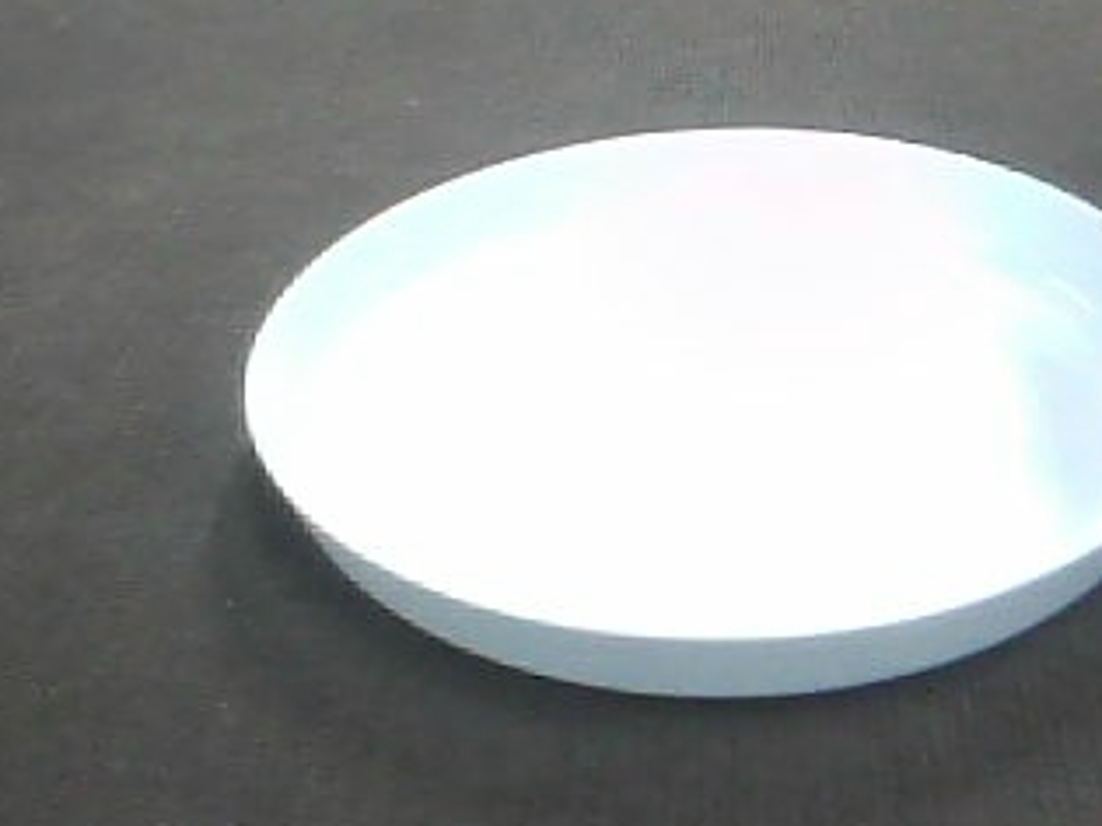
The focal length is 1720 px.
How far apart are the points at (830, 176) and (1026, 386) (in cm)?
8.8
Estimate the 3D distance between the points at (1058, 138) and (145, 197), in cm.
24.2
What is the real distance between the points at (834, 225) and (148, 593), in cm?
17.9
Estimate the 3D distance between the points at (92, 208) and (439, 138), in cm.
9.2
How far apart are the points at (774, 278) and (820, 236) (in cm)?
2.6
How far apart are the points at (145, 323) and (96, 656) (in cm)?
11.6
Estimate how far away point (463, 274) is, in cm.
38.9
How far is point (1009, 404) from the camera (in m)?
0.340
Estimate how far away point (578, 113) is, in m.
0.490
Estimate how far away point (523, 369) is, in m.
0.355
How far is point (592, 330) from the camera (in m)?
0.369
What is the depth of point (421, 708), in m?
0.269
